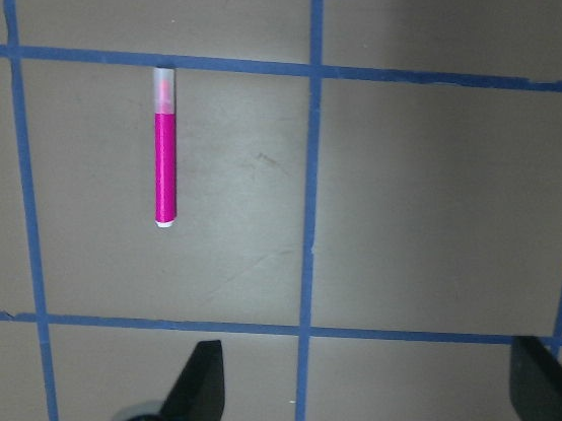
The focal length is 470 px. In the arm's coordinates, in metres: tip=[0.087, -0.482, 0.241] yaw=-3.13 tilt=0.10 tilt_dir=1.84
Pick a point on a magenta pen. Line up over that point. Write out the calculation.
Magenta pen: pixel (164, 151)
Going straight down, the gripper lands at: (335, 183)
Gap right in the picture ≈ -0.144 m
Gap up in the picture ≈ 0.032 m
Picture right, in the arm's axes = (cos(yaw), sin(yaw)) = (cos(-3.13), sin(-3.13)) = (-1.000, -0.012)
Picture up, in the arm's axes = (-sin(yaw), cos(yaw)) = (0.012, -1.000)
Move = gap right × picture right + gap up × picture up = -0.144 × (-1.000, -0.012) + 0.032 × (0.012, -1.000) = (0.144, -0.030) m
Target = tip + move = (0.087, -0.482) + (0.144, -0.030) = (0.231, -0.512) m
Length of the move = √(0.144² + (-0.030)²) = 0.147 m
Lined up before moving (within 0.02 m)? 0.147 ≥ 0.02, so no
